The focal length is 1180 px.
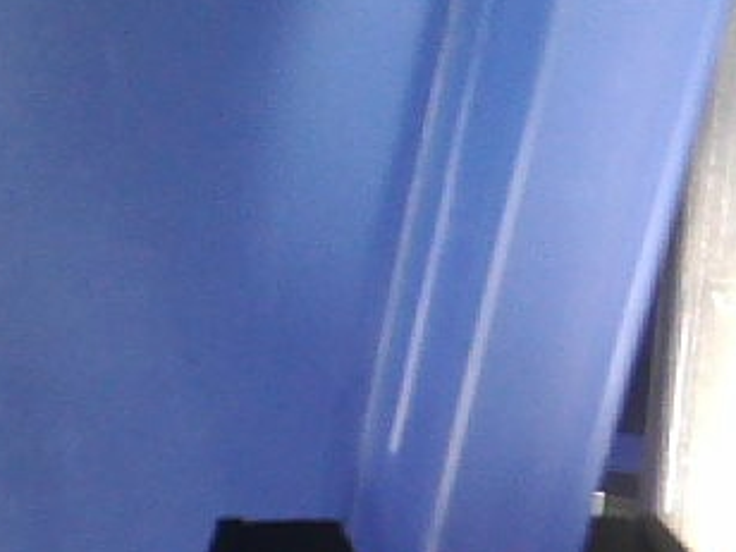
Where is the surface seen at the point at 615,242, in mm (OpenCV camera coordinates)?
(18, -3, 87)

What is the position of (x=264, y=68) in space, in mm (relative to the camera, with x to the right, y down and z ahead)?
(-15, -31, 177)

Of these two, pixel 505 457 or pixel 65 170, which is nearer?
pixel 505 457

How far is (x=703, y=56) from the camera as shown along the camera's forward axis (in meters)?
0.087

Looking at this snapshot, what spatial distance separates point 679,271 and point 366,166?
0.199 ft

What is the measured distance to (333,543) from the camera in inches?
3.88

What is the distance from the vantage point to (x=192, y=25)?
17.8cm

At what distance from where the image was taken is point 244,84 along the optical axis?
177 mm

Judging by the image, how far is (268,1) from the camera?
178 millimetres

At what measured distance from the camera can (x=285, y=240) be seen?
0.176 metres

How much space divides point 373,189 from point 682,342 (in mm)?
63

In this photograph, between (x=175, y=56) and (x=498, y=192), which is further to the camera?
(x=175, y=56)

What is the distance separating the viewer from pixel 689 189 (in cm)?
20.1

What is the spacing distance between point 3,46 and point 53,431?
57 millimetres

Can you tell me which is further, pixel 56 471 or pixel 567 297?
pixel 56 471

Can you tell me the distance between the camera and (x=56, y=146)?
17.6cm

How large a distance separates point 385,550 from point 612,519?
20mm

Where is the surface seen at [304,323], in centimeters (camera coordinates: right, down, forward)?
(-0.9, 0.7, 17.5)

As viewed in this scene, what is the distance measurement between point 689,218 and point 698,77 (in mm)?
118

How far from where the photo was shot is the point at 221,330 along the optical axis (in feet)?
0.575

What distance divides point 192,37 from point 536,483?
0.110 meters
